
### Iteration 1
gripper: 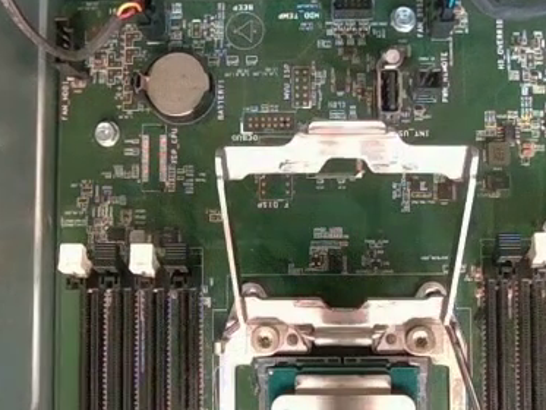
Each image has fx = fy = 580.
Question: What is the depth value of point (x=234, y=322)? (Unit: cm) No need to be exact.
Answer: about 18 centimeters

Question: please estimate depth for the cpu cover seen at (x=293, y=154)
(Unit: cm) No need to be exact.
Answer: about 14 centimeters


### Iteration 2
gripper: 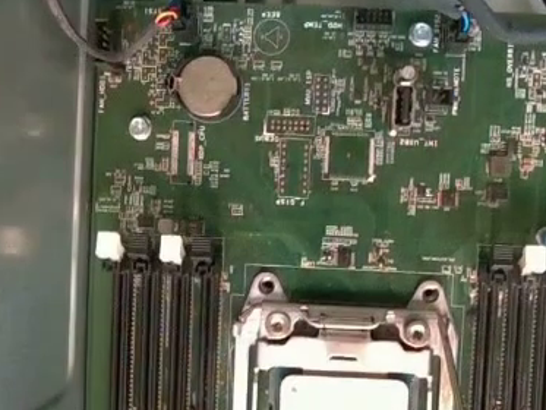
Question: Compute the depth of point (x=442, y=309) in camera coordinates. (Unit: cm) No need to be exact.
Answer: about 19 centimeters

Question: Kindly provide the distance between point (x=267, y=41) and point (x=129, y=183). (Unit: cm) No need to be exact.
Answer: about 7 centimeters

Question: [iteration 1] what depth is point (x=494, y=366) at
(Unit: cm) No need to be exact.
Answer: about 17 centimeters

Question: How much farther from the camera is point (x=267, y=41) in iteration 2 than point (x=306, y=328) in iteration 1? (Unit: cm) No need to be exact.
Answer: 3 centimeters


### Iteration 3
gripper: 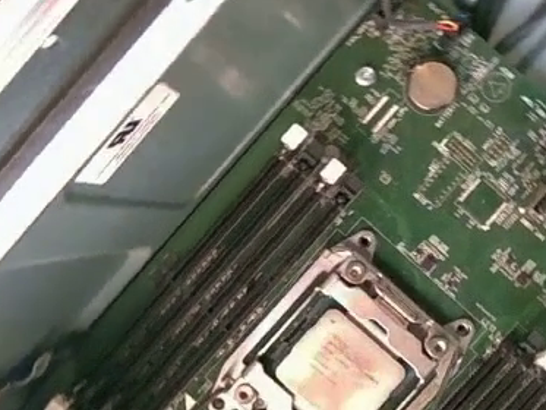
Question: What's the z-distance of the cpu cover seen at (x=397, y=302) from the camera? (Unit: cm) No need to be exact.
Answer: about 24 centimeters

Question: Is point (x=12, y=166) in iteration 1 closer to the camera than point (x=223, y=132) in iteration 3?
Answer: yes


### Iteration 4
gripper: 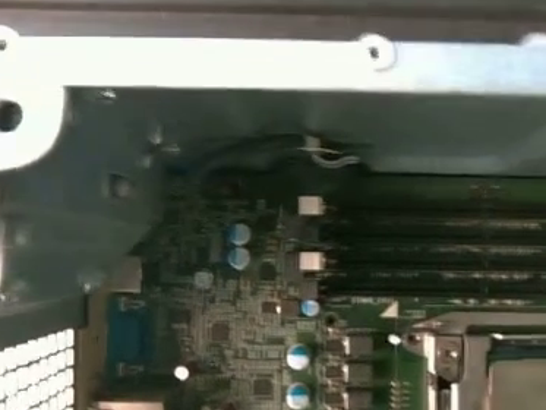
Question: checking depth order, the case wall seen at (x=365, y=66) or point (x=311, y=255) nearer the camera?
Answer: the case wall seen at (x=365, y=66)

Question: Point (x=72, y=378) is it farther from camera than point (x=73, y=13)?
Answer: yes

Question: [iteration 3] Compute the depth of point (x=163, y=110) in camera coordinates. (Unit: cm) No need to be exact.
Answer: about 15 centimeters

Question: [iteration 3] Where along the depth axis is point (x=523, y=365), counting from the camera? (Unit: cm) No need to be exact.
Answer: about 23 centimeters

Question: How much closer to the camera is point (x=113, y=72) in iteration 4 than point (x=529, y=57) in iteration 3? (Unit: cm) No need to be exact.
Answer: 17 centimeters

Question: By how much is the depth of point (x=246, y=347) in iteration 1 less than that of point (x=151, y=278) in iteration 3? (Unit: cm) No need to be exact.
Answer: 8 centimeters

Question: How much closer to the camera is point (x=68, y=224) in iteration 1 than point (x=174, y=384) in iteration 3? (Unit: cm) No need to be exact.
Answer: 6 centimeters

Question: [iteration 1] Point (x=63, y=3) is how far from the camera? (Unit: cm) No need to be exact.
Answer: about 20 centimeters

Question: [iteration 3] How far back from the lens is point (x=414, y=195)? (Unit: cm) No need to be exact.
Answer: about 24 centimeters

